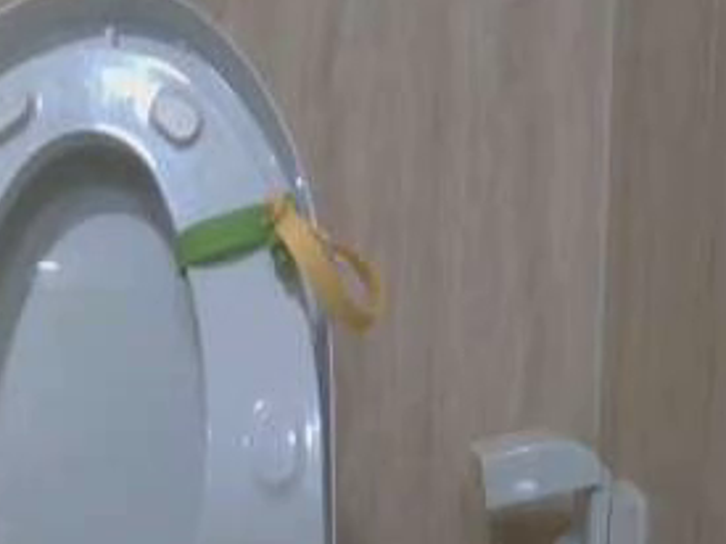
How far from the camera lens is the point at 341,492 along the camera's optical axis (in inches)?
37.40

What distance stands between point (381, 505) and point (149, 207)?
415 mm

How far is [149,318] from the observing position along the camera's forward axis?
0.663 m

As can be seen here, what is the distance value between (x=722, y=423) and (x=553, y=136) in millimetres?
379

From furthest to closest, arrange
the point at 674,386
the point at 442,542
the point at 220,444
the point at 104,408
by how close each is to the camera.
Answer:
the point at 442,542 → the point at 674,386 → the point at 104,408 → the point at 220,444

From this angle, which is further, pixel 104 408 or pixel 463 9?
pixel 463 9

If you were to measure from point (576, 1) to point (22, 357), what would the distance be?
666 mm

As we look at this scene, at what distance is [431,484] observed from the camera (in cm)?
96.4

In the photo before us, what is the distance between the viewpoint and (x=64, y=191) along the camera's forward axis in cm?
67.6

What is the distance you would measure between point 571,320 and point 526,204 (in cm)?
11.1

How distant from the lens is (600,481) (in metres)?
0.837

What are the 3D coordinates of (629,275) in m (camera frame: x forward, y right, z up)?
(0.900, 0.278, -0.005)

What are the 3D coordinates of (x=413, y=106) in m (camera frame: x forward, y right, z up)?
(0.984, 0.056, 0.136)

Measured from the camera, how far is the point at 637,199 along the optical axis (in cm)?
89.6

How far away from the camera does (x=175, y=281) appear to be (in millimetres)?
669

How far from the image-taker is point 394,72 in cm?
98.4

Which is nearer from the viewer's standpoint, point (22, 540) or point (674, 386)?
point (22, 540)

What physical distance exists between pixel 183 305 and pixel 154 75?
0.135 metres

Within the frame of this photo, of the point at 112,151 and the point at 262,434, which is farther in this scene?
the point at 112,151

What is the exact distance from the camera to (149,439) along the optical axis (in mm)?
645

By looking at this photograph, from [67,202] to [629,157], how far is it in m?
0.571

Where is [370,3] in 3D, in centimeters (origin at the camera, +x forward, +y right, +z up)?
(98.4, 0.8, 22.1)

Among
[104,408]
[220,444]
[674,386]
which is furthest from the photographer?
[674,386]
